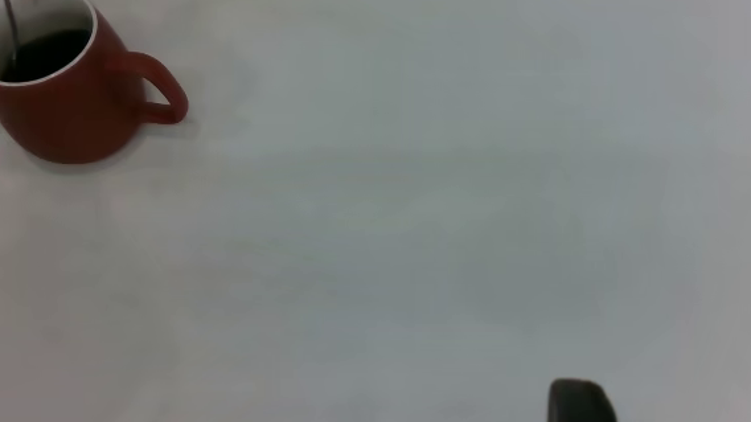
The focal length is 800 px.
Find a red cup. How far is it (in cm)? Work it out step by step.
Location: (73, 115)
Opposite edges: (25, 147), (117, 38)
Size in the image = sqrt((117 - 25)**2 + (147 - 38)**2) = 143 px
Physical size ~ 9.9 cm
Depth = focal length * physical size / size in the image = 800 * 9.9 / 143 = 55.4 cm
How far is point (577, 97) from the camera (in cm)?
60.0
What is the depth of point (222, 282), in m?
0.524
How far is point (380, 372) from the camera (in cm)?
49.5
